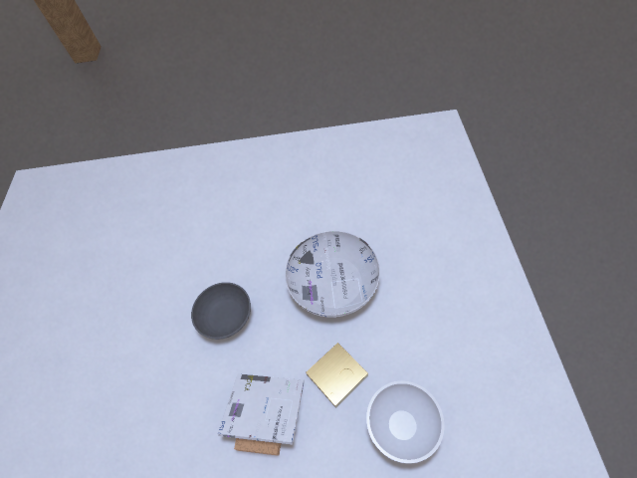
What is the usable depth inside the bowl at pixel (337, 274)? 4.6 cm
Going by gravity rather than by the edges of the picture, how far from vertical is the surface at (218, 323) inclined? 89 deg
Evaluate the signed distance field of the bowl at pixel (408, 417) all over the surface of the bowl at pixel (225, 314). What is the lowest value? 25.4 cm
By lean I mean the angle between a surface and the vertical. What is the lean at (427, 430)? 46 deg
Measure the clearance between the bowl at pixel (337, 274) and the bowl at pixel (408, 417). 13.3 cm
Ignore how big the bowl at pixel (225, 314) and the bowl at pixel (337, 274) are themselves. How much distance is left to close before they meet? 7.3 cm
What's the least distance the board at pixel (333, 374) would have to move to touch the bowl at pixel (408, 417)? 3.9 cm
